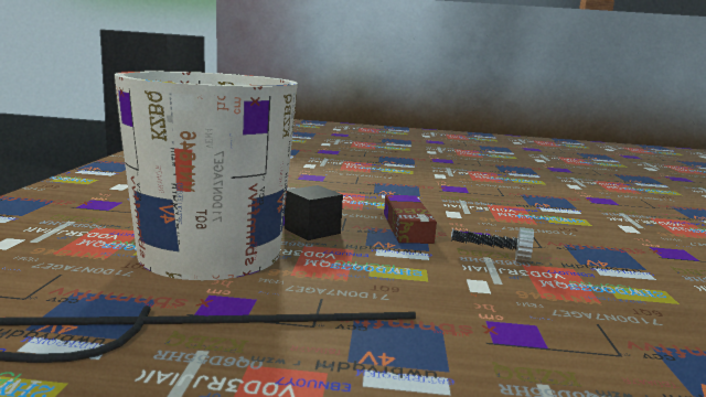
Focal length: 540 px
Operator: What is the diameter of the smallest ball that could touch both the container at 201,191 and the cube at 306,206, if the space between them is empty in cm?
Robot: 2 cm
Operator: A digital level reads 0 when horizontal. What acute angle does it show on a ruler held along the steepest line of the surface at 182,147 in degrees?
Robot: 86 degrees
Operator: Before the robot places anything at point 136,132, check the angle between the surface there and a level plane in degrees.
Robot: 86 degrees
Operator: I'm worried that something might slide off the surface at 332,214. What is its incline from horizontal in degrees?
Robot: 90 degrees
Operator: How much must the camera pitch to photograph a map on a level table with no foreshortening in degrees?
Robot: 74 degrees
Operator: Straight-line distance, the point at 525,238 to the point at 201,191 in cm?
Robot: 21 cm
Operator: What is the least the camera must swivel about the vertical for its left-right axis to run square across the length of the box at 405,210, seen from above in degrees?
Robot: 7 degrees
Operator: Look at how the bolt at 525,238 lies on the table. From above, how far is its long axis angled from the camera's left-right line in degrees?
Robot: 15 degrees
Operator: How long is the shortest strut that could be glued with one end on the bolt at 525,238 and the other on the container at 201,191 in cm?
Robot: 12 cm
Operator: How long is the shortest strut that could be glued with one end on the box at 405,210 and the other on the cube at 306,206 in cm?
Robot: 4 cm
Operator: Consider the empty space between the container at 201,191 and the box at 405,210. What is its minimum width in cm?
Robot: 9 cm
